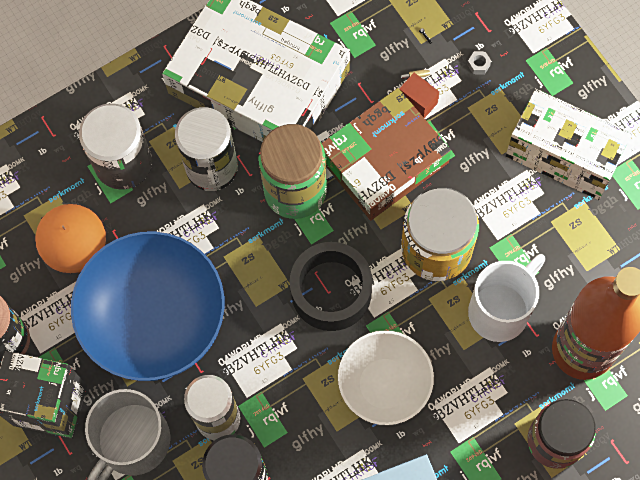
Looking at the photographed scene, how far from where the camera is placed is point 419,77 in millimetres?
1767

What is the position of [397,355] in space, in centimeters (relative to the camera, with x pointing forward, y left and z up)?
(168.9, -9.3, -13.9)

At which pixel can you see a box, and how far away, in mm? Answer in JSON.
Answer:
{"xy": [567, 144], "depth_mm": 1693}

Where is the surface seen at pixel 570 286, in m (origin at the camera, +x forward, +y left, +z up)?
(1.720, -0.307, -0.057)

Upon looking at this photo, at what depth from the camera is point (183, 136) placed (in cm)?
165.8

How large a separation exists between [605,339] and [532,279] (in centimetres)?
14.9

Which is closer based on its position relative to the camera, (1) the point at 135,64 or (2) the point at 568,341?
(2) the point at 568,341

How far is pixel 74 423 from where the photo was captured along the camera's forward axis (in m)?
1.666

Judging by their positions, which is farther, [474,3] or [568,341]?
[474,3]

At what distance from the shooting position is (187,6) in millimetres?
2849

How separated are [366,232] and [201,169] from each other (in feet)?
0.728

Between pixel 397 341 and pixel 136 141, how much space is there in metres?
0.392

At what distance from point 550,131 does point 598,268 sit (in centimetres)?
18.0

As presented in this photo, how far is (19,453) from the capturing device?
167.2 cm

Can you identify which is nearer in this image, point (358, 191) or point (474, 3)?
point (358, 191)

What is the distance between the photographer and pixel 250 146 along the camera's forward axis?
70.23 inches

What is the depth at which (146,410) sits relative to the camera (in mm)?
1681

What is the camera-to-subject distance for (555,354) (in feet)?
5.510
